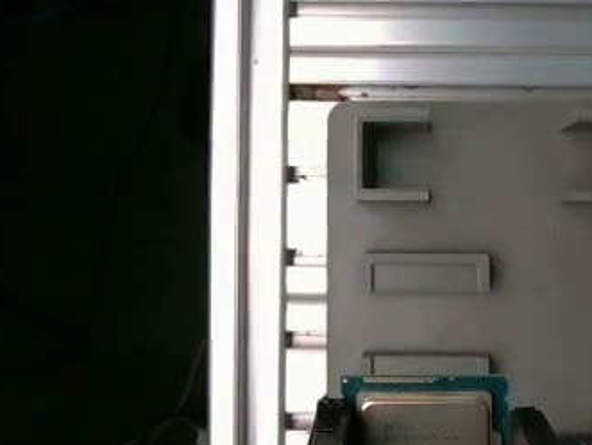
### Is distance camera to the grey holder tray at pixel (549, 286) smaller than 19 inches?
Yes.

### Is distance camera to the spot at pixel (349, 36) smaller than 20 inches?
Yes.

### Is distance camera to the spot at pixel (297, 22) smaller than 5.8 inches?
No.

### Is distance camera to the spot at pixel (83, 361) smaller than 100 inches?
Yes.

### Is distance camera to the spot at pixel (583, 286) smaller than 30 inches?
Yes.

